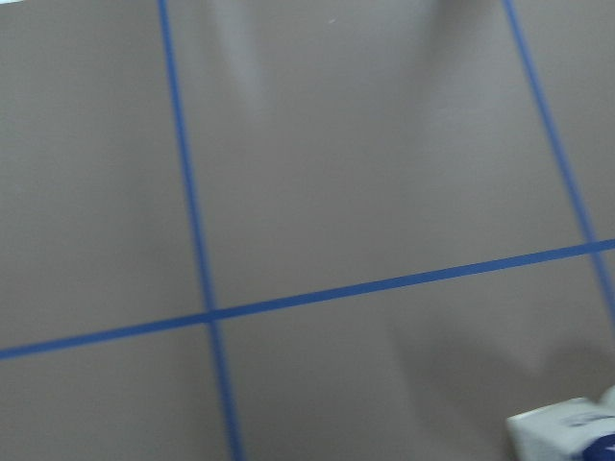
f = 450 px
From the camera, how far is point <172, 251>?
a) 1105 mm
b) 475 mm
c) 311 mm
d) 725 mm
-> b
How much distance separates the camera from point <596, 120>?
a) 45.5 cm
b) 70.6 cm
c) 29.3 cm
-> a
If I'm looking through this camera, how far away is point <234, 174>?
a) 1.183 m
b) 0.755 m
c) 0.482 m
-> c
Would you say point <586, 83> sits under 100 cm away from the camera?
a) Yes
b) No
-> a
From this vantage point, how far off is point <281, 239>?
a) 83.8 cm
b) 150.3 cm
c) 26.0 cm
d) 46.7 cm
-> d
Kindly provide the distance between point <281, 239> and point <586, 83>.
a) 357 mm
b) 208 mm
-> a
